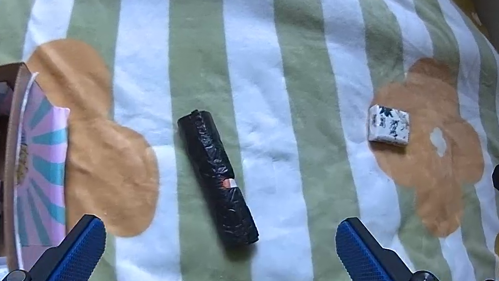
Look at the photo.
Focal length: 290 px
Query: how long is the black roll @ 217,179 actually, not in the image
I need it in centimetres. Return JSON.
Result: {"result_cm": 14.3}
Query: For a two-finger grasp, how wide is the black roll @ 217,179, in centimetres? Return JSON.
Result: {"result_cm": 3.6}
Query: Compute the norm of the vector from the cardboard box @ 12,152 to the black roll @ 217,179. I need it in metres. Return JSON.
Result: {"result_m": 0.186}
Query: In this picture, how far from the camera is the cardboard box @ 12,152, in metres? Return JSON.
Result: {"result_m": 0.184}
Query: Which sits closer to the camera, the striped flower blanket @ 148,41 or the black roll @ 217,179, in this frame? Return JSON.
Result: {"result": "black roll"}
